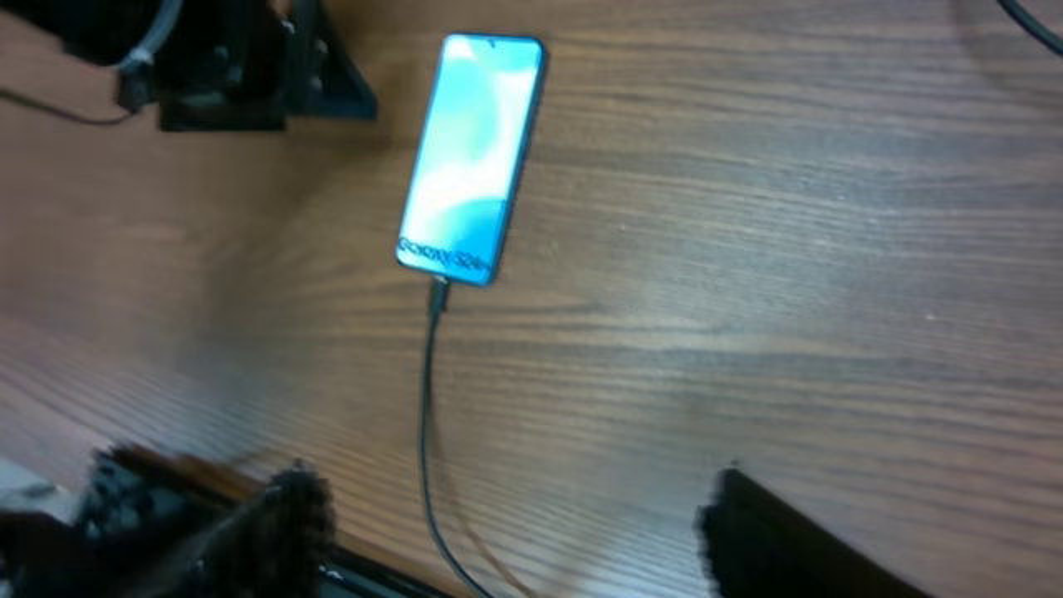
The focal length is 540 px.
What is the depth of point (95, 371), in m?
0.50
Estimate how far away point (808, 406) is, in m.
0.28
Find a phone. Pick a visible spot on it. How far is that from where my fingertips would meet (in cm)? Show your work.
Where the fingertips would meet: pixel (525, 494), depth ≈ 9.5 cm
Phone: pixel (492, 65), depth ≈ 34.2 cm
Ahead = object depth − fingertip depth = 34.2 − 9.5 = 24.7 cm
Right of the fingertips ≈ -2.1 cm
Down from the fingertips ≈ -18.2 cm
Total distance = √(ahead² + right² + down²) = √(24.7² + (-2.1)² + (-18.2)²) = 30.8 cm
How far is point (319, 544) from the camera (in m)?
0.09
